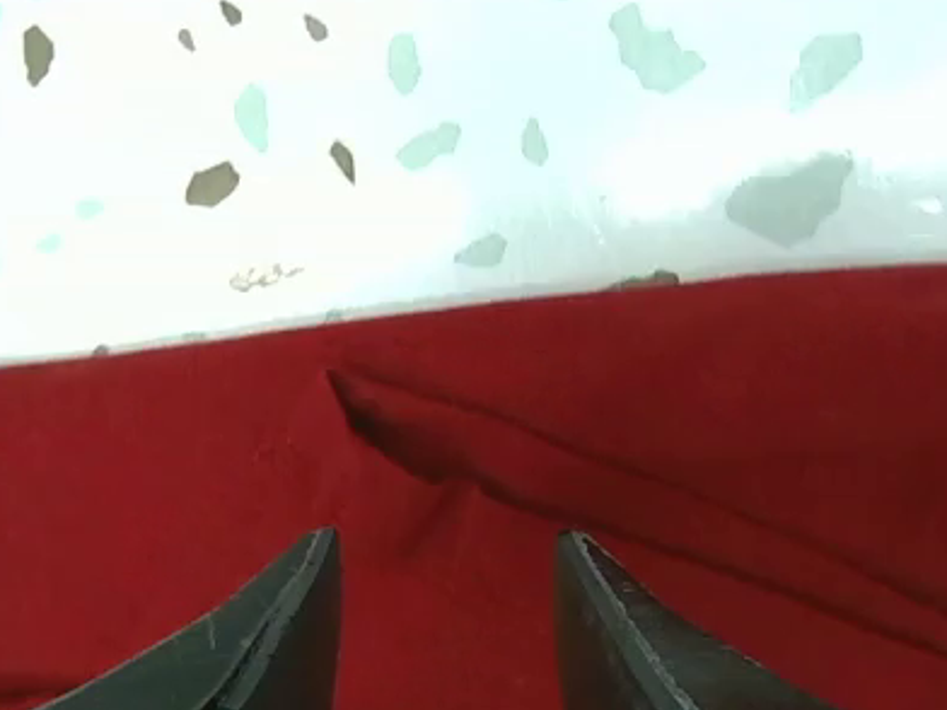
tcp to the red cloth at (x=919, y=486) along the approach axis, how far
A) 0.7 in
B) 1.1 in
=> A)
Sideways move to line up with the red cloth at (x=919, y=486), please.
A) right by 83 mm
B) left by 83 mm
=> A)
